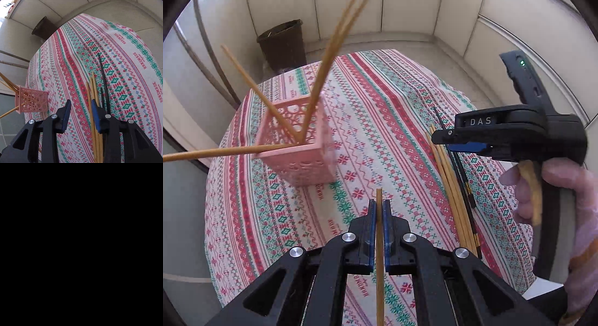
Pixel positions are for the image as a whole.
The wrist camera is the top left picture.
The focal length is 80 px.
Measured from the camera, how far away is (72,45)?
0.679ft

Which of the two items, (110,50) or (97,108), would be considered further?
(110,50)

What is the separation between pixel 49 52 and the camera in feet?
0.91

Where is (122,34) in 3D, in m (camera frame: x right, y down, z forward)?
(0.100, -0.118, 0.145)

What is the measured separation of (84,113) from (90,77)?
7.9 centimetres

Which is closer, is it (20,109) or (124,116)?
(124,116)

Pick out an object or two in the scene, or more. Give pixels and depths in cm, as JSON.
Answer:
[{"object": "basket", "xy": [32, 102], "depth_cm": 18.5}, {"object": "wooden chopsticks", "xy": [92, 90], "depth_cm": 15.5}]

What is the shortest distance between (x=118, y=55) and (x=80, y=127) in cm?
17.9

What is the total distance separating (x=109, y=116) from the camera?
7.4cm

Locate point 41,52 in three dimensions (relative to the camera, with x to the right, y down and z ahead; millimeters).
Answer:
(-201, -143, 328)

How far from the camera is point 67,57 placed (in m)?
0.21

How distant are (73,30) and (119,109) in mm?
275

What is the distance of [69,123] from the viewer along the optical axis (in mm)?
172

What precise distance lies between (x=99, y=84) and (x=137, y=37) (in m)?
0.15

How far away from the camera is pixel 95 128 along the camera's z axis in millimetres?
133

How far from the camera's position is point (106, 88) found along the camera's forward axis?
0.468 ft

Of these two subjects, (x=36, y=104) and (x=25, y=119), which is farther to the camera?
(x=25, y=119)

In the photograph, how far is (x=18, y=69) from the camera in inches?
20.35
